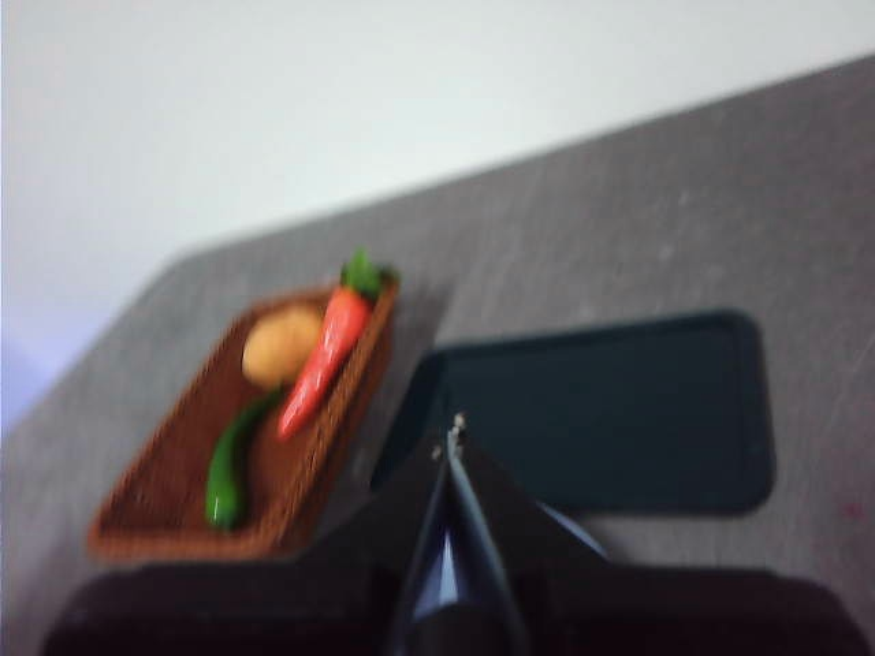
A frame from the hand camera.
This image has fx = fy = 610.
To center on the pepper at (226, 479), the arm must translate left.
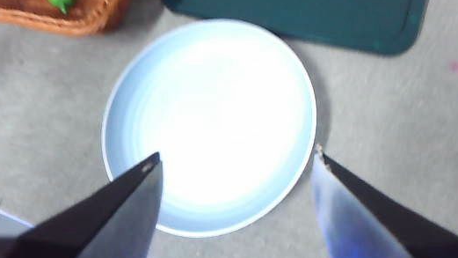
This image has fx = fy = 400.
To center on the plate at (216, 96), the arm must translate left.
